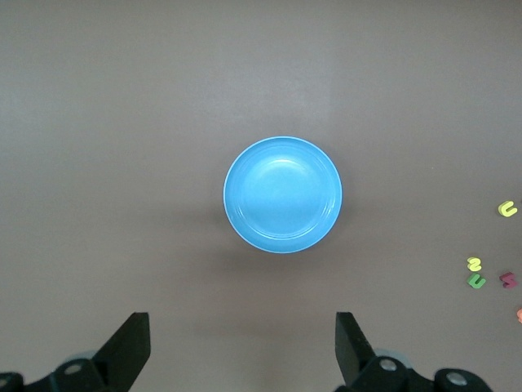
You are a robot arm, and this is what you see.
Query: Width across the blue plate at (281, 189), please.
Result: Looks like 19.5 cm.
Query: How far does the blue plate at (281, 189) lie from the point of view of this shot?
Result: Its depth is about 54.1 cm.
